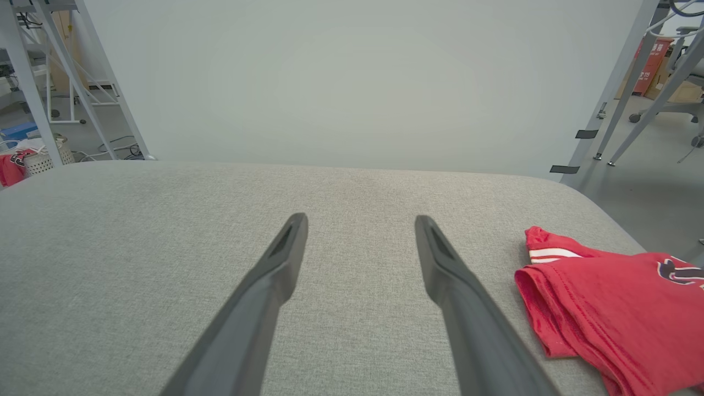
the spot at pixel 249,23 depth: 56.8 cm
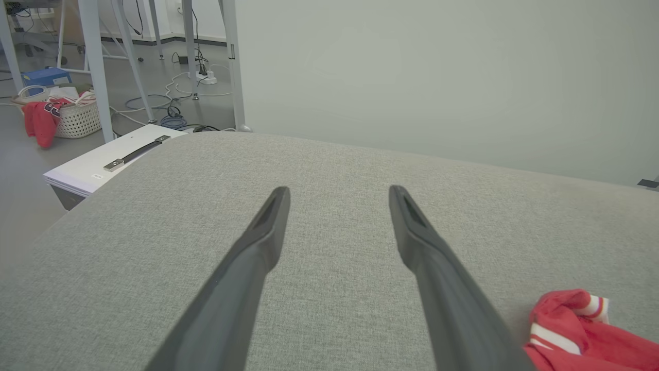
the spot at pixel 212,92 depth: 161.2 cm
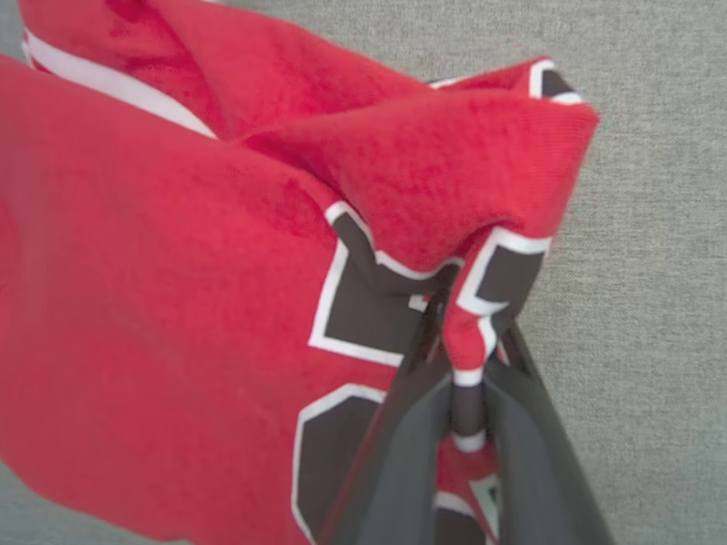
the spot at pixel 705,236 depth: 13.6 cm
